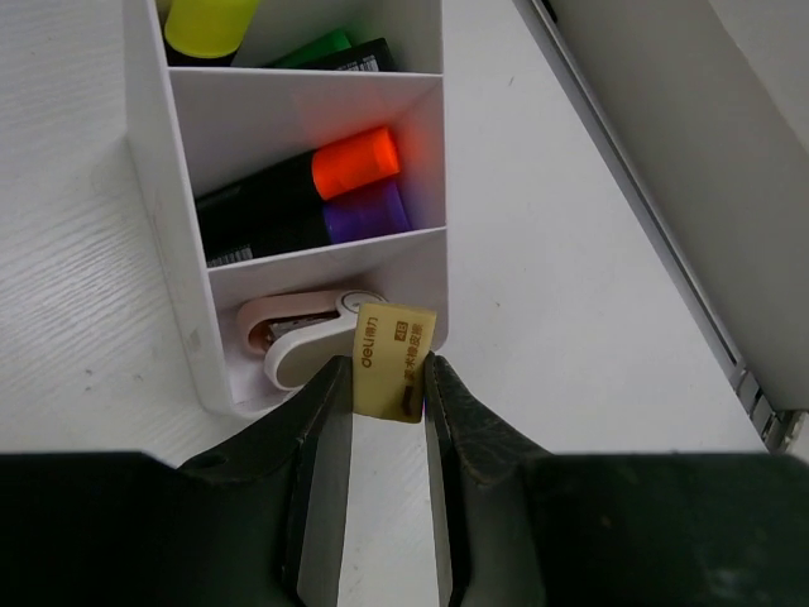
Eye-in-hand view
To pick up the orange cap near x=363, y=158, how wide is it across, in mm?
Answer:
~19 mm
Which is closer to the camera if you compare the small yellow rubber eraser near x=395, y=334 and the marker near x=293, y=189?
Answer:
the small yellow rubber eraser
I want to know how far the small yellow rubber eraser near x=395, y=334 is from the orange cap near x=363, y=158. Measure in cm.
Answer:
~8.4 cm
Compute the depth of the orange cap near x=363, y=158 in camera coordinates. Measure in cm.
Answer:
~19.1 cm
